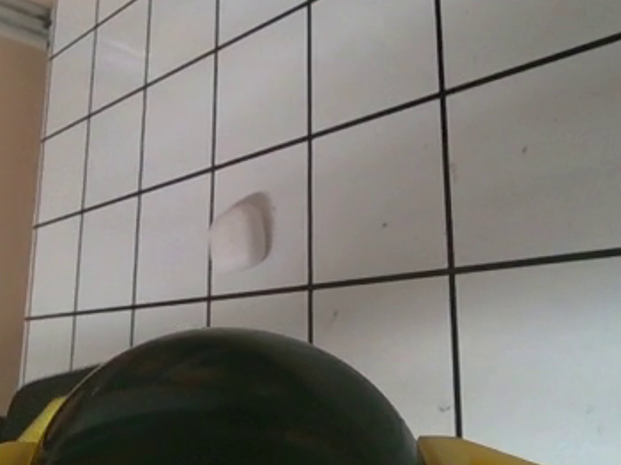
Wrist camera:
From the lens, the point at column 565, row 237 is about 34.4 centimetres away.
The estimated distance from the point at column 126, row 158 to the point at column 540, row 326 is 40.7 centimetres.
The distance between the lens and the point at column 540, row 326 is 34.6 centimetres.
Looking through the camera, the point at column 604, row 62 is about 34.5 centimetres away.
